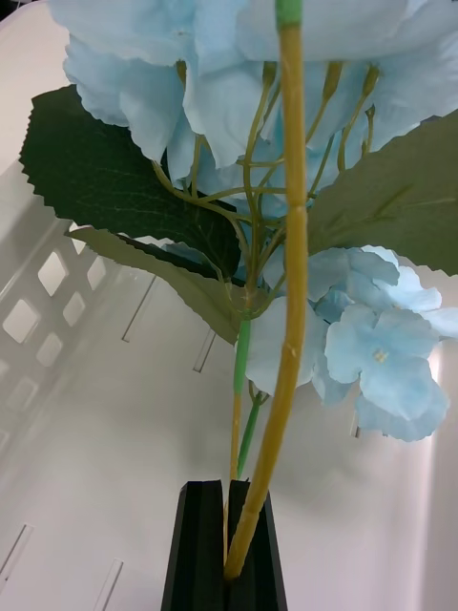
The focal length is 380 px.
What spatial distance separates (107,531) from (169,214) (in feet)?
0.53

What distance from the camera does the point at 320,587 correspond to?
0.20 metres

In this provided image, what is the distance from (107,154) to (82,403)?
0.456 feet

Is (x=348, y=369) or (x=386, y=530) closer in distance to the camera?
(x=348, y=369)

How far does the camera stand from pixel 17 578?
174mm

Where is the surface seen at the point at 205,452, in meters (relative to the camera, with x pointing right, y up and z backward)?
(-0.012, -0.084, -0.214)

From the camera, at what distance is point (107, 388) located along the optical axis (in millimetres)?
217

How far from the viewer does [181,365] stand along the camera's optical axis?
0.23m

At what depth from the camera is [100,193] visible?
13.4 cm

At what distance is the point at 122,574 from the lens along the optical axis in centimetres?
18.3

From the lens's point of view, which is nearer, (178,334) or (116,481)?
(116,481)

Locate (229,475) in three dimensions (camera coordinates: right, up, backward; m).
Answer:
(0.001, -0.096, -0.211)

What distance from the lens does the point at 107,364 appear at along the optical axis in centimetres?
22.2

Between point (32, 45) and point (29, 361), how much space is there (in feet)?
0.98

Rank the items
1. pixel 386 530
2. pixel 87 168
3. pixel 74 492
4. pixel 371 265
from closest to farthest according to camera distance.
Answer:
pixel 87 168
pixel 371 265
pixel 74 492
pixel 386 530

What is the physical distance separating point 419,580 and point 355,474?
0.205ft

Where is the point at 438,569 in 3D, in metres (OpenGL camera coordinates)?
(0.116, -0.145, -0.204)

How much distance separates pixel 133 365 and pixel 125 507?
3.01 inches

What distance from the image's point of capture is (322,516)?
0.696 feet

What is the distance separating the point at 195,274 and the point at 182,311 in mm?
95

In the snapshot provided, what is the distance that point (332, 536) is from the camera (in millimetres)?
209

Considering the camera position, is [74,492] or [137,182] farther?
[74,492]

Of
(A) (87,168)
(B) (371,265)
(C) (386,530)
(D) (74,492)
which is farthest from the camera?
(C) (386,530)
